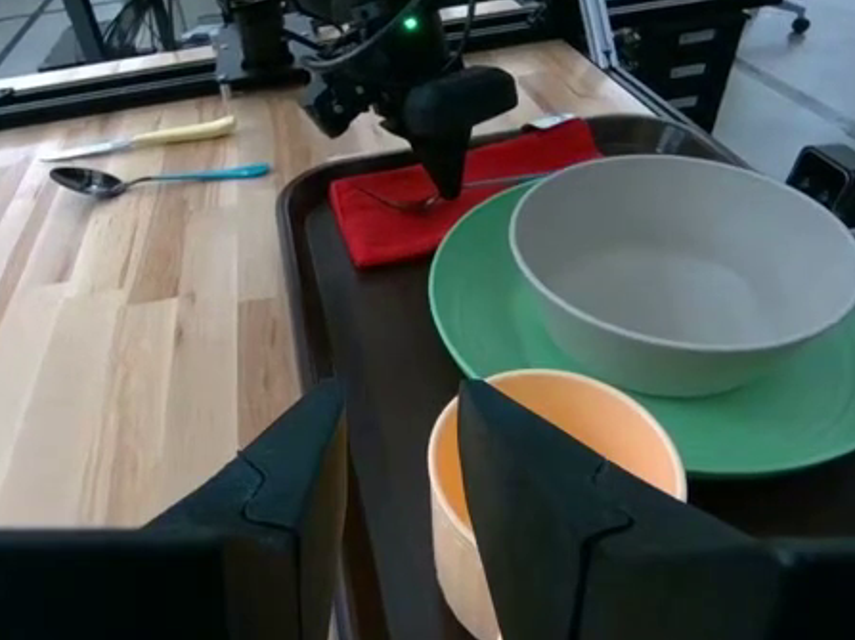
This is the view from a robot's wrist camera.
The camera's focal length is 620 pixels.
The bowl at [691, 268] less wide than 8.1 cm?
No
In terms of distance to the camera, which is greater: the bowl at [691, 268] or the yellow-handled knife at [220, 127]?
The yellow-handled knife
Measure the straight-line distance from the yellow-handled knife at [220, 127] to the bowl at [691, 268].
47.4 cm
